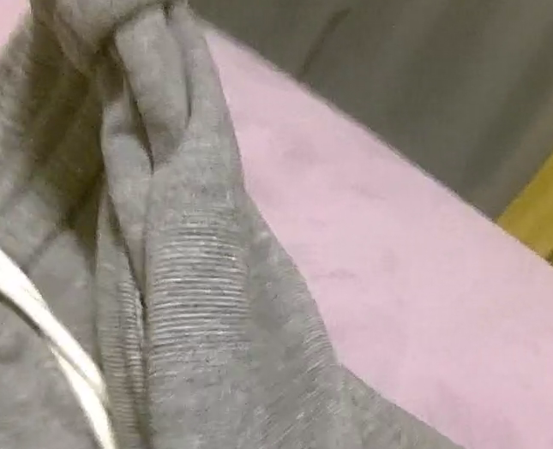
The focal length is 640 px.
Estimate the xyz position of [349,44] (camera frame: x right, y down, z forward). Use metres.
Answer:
(0.138, -0.351, 1.204)

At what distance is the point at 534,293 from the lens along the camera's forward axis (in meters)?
0.408

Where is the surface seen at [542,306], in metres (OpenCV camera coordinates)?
(0.177, 0.050, 0.401)

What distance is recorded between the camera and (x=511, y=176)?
115.9 centimetres

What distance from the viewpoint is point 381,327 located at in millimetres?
312

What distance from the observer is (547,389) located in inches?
13.07

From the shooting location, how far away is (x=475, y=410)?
0.295 m

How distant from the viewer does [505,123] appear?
44.33 inches

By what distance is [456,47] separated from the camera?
1.112 metres

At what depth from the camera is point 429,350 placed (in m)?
0.315

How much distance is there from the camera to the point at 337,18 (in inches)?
46.90

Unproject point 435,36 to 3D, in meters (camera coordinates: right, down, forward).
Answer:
(0.285, -0.351, 1.121)

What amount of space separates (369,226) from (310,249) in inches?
2.24

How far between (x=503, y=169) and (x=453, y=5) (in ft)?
1.047
